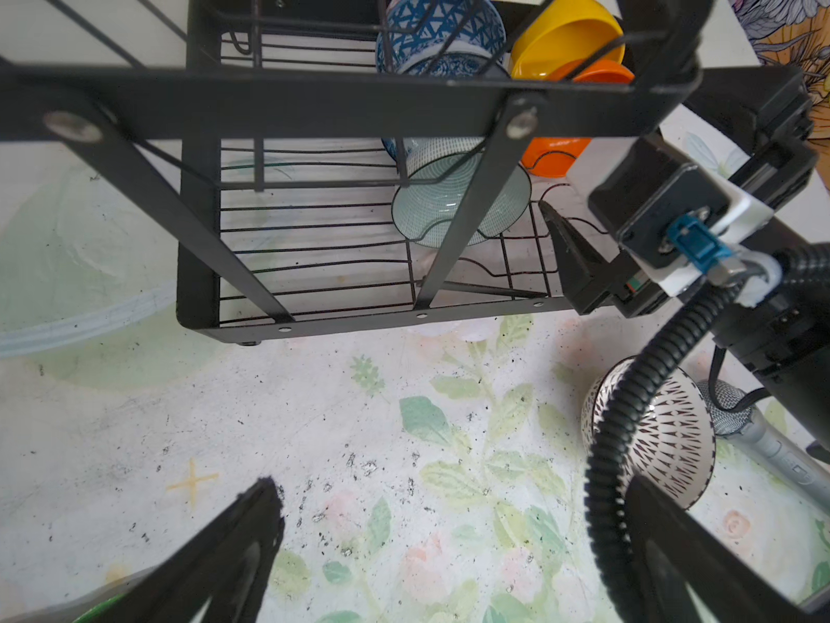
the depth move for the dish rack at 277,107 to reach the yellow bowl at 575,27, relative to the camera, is farther
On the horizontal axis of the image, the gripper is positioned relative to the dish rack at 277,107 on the right.
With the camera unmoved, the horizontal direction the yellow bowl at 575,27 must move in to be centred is left.
